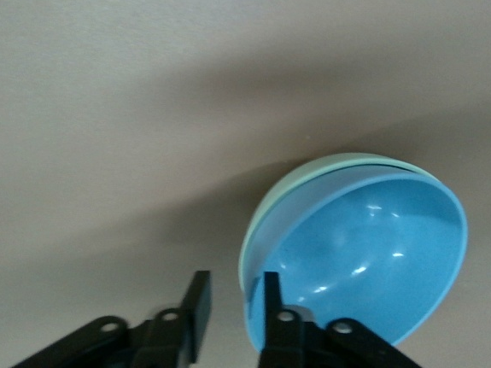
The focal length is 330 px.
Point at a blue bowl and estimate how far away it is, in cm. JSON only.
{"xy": [365, 242], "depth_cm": 22.7}
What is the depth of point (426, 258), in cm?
20.6
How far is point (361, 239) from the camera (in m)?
0.227
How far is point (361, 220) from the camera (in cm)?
22.4
